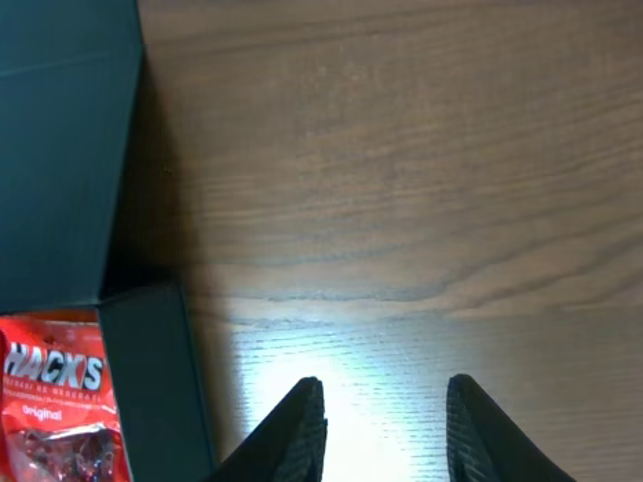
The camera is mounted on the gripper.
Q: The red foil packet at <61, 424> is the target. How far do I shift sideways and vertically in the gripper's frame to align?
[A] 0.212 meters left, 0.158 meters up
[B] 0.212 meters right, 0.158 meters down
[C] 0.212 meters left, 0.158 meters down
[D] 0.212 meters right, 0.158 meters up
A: C
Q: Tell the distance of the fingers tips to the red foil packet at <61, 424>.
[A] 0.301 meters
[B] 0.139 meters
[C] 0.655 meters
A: A
